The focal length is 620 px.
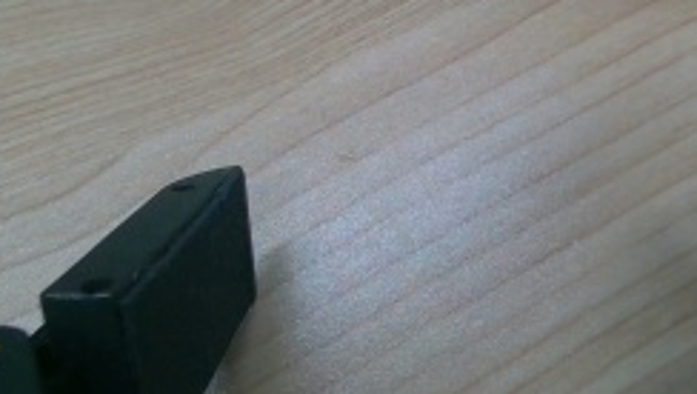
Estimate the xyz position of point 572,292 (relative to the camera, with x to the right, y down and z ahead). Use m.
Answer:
(0.037, 0.016, 0.100)

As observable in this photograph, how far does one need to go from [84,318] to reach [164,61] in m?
0.08

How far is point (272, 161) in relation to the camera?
0.383 feet

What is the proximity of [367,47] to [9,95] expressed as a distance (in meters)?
0.07

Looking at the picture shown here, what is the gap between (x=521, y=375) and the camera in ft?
0.31

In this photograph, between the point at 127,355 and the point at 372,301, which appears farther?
the point at 372,301

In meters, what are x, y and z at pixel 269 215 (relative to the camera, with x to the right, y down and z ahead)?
(-0.013, 0.003, 0.112)

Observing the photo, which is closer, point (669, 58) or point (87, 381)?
point (87, 381)

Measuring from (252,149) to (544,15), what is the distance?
0.216 feet

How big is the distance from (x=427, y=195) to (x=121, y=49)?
0.07 m

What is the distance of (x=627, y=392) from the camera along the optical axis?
3.63 inches

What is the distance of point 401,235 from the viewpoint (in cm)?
10.8

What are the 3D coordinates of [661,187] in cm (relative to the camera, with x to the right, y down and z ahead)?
(5.7, -0.2, 10.6)

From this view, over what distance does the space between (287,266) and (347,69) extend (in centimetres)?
4.2

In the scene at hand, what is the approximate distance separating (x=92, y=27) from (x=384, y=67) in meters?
0.06

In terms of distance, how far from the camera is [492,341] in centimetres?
9.8

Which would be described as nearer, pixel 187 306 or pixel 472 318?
pixel 187 306

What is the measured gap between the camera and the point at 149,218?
0.258ft

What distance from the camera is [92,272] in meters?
0.07

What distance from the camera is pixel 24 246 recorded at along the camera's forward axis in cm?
11.4

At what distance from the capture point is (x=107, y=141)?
12.2cm
